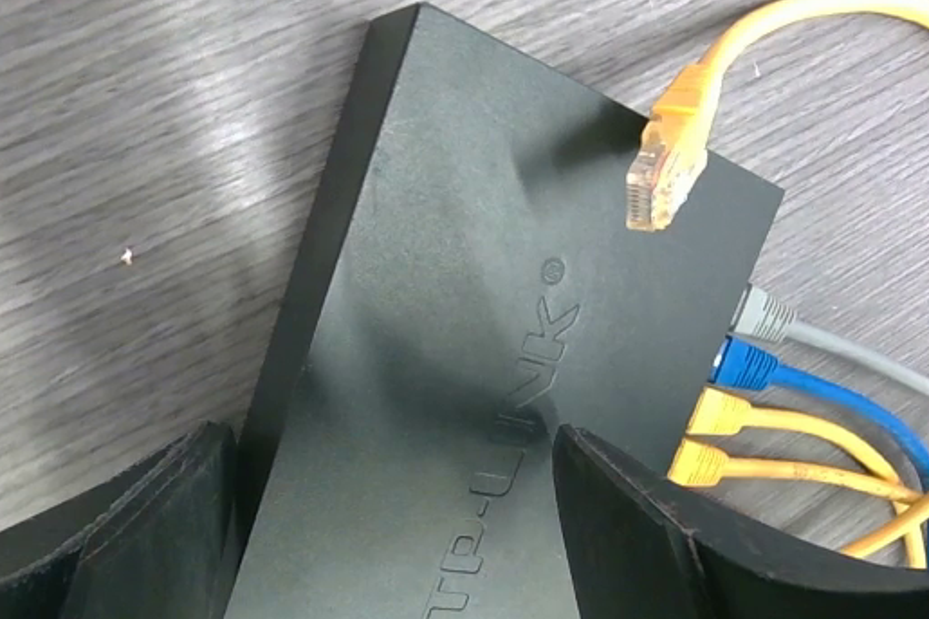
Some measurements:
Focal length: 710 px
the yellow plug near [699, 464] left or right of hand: right
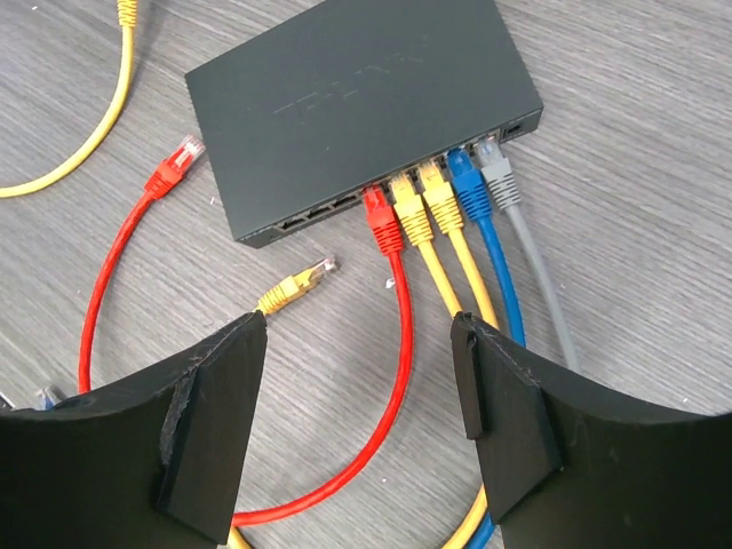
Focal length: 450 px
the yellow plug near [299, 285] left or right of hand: left
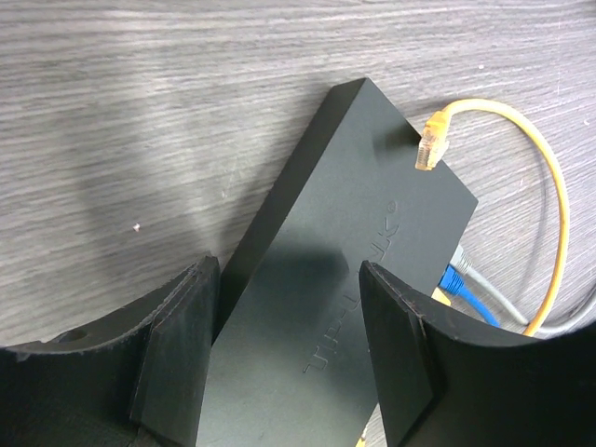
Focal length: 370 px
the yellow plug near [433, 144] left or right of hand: right
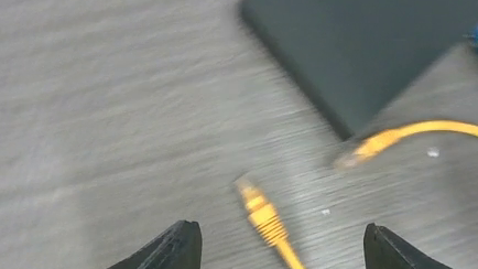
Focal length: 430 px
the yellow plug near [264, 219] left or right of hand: left
